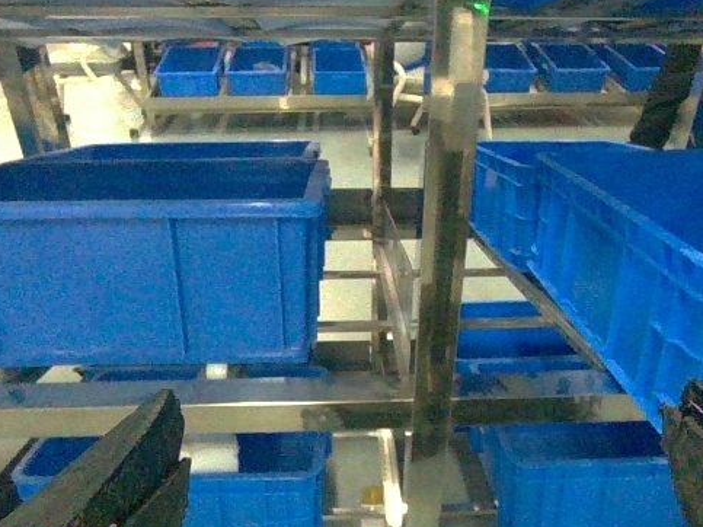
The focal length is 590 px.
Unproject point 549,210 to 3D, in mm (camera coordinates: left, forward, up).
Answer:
(-252, 742, 68)

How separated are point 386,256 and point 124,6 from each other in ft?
1.81

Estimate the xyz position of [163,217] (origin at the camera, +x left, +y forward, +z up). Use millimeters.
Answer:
(167, 534, 41)

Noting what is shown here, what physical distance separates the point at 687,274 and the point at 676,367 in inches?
3.18

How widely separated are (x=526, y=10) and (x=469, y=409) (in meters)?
0.47

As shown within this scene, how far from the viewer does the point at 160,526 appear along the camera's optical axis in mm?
92

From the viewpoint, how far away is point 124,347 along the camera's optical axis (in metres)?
0.59

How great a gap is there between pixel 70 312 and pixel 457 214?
386mm

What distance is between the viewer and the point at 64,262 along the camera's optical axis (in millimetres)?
563

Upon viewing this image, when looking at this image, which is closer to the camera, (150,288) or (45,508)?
(45,508)

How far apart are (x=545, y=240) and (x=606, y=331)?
203 millimetres

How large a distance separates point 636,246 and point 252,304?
0.36 metres

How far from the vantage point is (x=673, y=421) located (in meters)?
0.10

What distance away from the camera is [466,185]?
452mm

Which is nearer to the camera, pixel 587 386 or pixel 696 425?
pixel 696 425

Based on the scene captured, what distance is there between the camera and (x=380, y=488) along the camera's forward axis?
127.0 cm

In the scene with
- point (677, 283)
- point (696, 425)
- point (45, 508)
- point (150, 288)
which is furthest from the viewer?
point (150, 288)

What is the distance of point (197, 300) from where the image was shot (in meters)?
0.58

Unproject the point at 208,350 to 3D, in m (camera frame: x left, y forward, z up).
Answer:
(0.143, 0.597, -0.088)

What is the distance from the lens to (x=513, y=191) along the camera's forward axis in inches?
34.83

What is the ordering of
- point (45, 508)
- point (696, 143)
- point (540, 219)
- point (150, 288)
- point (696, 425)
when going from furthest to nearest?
point (696, 143), point (540, 219), point (150, 288), point (696, 425), point (45, 508)

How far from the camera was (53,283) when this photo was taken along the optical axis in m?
0.57

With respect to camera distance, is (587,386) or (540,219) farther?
(540,219)
